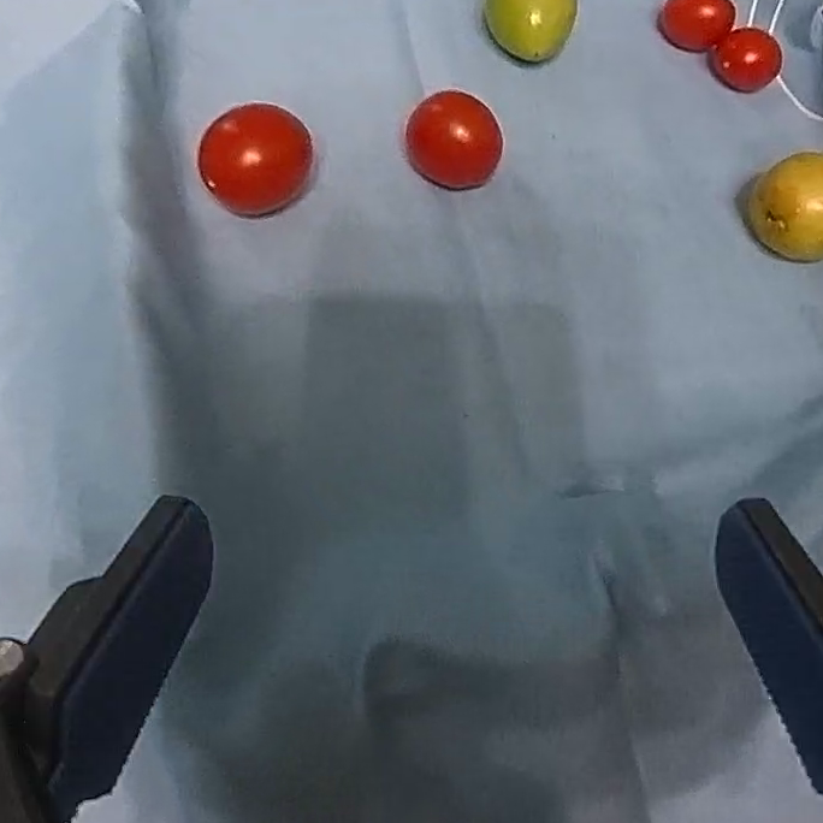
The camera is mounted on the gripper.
From the camera's view, which way should the red tomato at [253, 157] not be slid if it is meant to get closer to the yellow fruit at [815, 206] sideways: left or right?
Options: left | right
-> left
Placing cropped thumbnails of the red tomato at [253, 157] and the yellow fruit at [815, 206] side by side in their original left-to-right order, which would be at the right end, the yellow fruit at [815, 206] or the red tomato at [253, 157]?
Options: the yellow fruit | the red tomato
-> the yellow fruit
